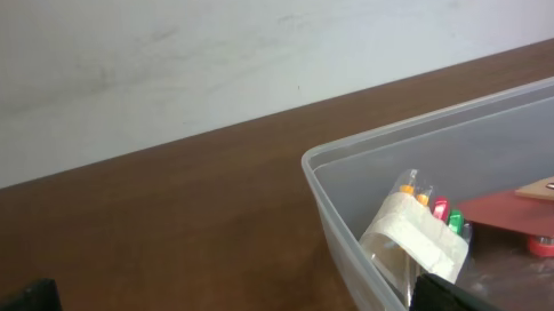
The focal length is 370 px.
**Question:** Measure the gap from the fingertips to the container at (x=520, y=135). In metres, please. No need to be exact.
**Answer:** 0.33

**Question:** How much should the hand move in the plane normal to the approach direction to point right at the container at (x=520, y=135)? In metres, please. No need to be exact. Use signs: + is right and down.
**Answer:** (0.24, 0.04)

